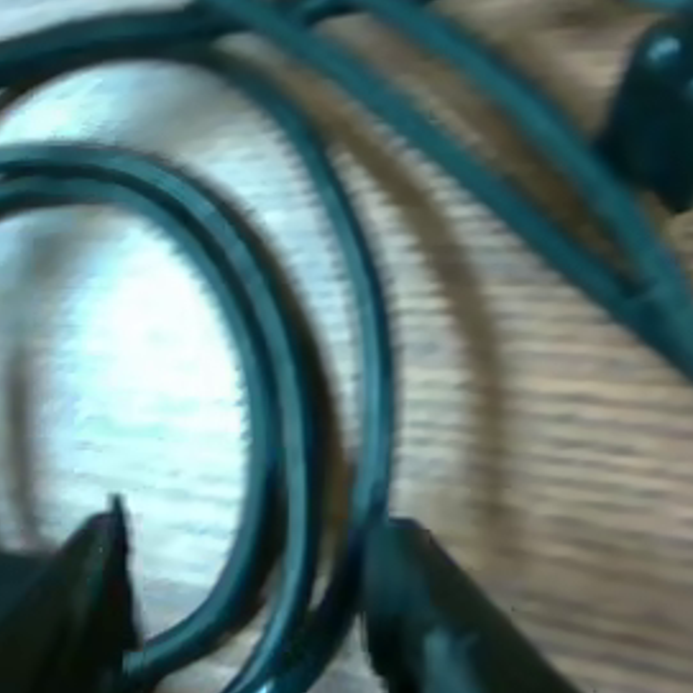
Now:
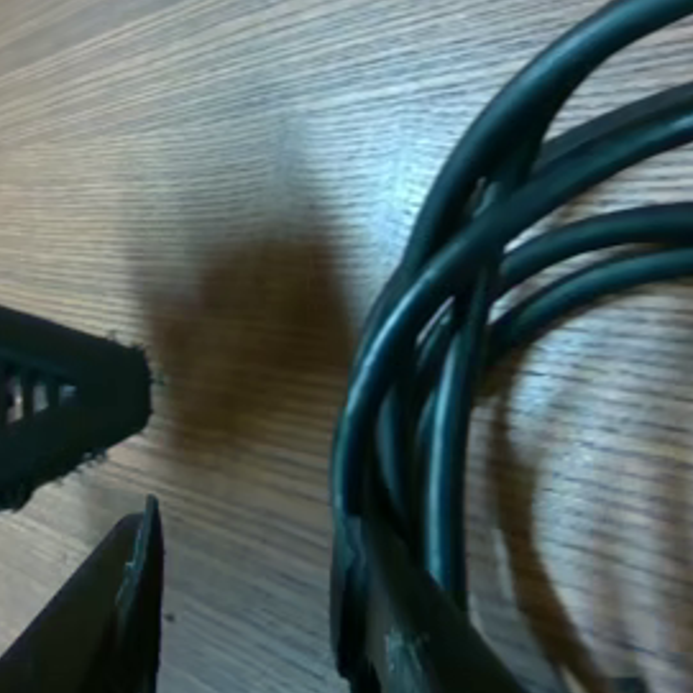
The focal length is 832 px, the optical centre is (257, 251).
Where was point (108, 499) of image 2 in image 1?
out of view
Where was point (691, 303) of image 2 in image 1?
[30, 222]
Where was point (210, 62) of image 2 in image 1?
out of view
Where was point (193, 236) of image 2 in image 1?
out of view
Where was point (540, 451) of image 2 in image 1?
out of view
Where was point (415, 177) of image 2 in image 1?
out of view
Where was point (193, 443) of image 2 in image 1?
out of view
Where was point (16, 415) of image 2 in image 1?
out of view
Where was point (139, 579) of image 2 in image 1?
on the gripper
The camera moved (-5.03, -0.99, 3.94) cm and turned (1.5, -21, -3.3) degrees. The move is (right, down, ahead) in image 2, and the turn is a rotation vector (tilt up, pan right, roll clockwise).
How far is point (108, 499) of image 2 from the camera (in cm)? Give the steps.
In image 1: out of view, so can't triangulate
Depth ≈ 22.2 cm
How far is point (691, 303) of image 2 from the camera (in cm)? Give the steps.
In image 1: (30, 222)
Lens distortion: small
With the camera's turn undone = (30, 222) rotated by (-1.5, 21, 3.3) degrees = (342, 241)
Disparity in x = 342 - 691 = -349 px
Pixels from centre = 342 - 257 = 85 px
Depth = (focal length * move right - pixels from centre * move ahead) / disparity = (832 * (-5.03) - 85 * 3.94) / (-349) = (-4184.96 - 334.9) / (-349) = -4519.86 / (-349) = 13.0 cm
